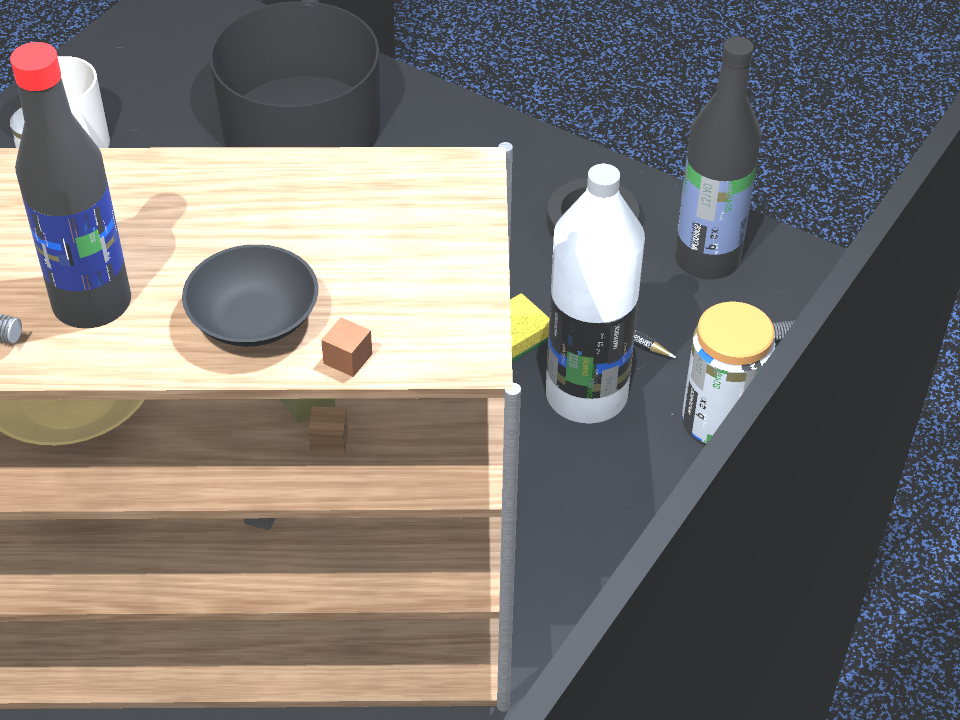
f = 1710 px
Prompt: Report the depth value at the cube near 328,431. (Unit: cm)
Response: 136 cm.

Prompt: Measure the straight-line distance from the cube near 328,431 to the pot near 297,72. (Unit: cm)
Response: 91 cm.

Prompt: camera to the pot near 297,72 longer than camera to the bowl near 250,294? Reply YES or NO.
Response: YES.

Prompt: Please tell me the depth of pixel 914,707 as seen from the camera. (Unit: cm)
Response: 264 cm.

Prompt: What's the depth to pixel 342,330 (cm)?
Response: 124 cm.

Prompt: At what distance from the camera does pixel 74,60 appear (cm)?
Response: 204 cm.

